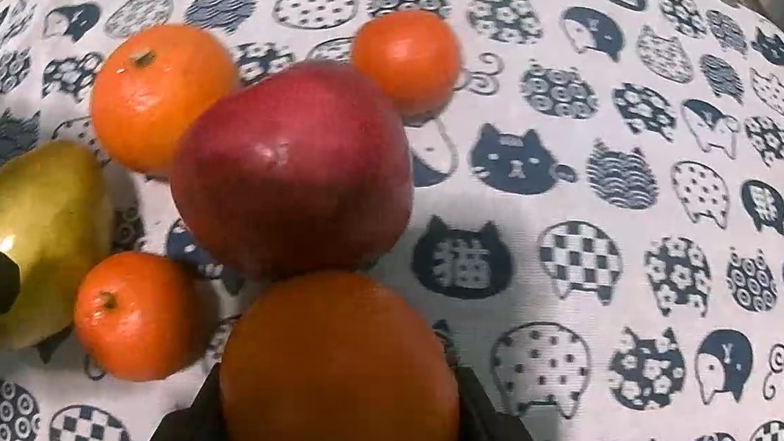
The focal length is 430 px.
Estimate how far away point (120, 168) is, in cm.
17.2
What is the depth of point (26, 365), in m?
0.144
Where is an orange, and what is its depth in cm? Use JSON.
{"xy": [338, 384], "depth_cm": 8.4}
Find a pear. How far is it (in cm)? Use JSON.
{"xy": [43, 209], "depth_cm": 11.3}
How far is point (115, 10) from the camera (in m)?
0.194
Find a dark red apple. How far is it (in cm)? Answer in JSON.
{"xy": [292, 175], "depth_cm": 10.1}
